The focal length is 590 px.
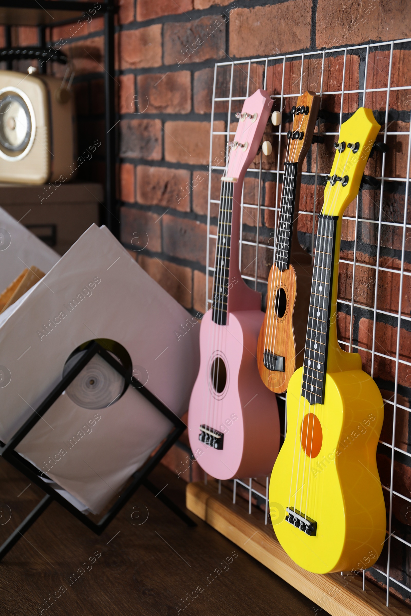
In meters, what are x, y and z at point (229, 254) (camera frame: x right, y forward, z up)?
(0.04, 1.04, 0.09)

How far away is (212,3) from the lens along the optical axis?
1158 mm

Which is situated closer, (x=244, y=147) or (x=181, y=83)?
(x=244, y=147)

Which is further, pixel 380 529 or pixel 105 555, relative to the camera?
pixel 105 555

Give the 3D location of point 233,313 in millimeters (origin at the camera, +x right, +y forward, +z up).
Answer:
(50, 1041, -9)

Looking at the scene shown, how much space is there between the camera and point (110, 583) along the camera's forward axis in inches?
40.3

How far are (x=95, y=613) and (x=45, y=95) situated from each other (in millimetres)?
1106

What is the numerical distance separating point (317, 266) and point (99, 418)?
0.47 m

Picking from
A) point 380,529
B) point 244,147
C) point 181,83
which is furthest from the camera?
point 181,83

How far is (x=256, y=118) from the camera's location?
38.9 inches

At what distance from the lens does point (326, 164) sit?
0.93 m

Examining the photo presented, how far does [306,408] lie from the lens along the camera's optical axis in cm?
87

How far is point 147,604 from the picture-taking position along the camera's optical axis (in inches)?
38.2

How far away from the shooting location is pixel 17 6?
133 centimetres

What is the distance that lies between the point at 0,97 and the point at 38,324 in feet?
2.48

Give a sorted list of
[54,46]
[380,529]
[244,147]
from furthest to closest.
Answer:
[54,46] → [244,147] → [380,529]

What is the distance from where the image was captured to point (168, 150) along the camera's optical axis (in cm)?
135

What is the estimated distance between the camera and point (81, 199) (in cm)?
151

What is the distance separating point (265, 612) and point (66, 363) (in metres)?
0.52

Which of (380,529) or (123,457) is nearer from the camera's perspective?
(380,529)

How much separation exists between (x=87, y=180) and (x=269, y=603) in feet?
3.84

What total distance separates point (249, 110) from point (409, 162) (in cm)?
33

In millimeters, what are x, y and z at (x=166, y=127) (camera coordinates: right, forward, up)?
(-89, 1346, 410)
